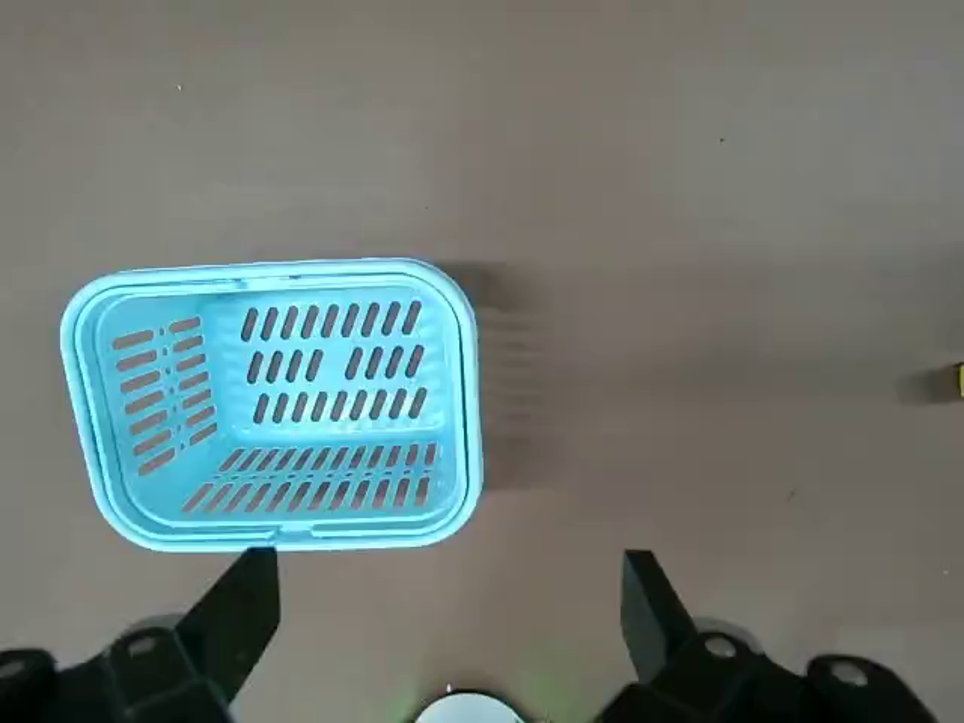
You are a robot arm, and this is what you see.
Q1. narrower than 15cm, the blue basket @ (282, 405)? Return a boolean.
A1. false

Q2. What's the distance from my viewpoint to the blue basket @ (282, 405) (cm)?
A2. The camera is 64.7cm from the blue basket @ (282, 405).

